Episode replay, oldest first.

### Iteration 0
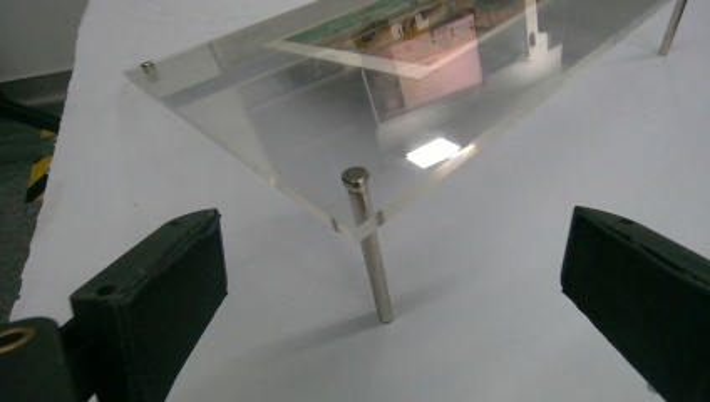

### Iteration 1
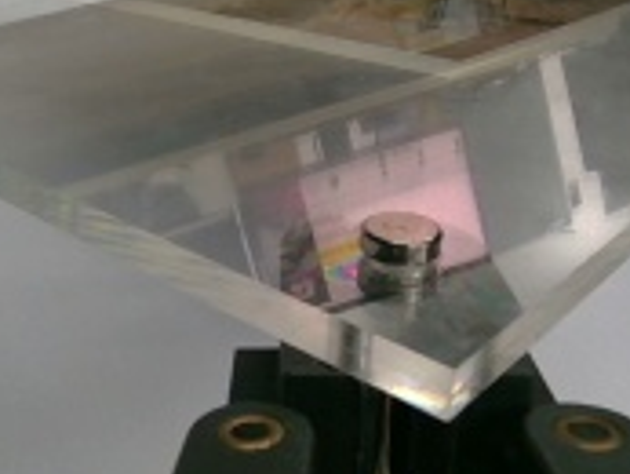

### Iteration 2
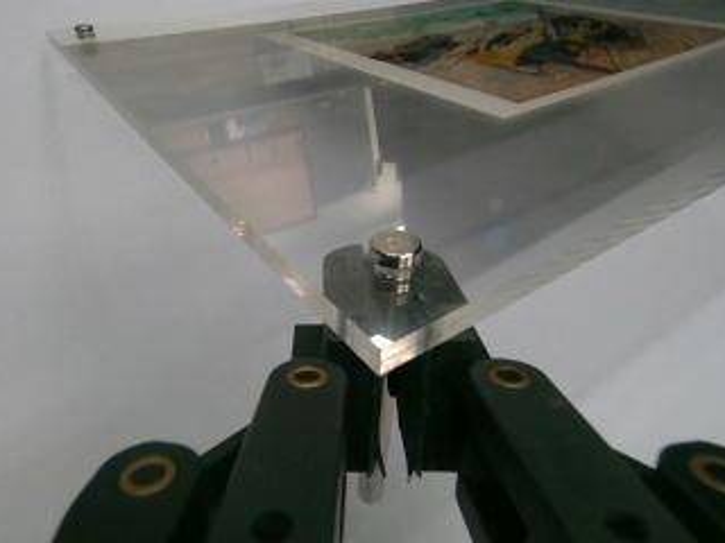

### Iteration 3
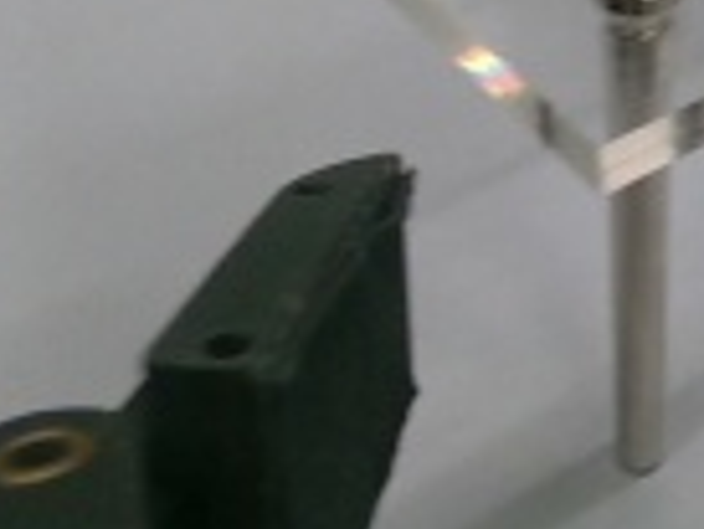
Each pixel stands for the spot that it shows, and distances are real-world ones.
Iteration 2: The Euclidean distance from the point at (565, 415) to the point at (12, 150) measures 207 mm.
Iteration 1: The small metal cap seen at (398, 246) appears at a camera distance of 82 mm.
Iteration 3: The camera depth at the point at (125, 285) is 162 mm.
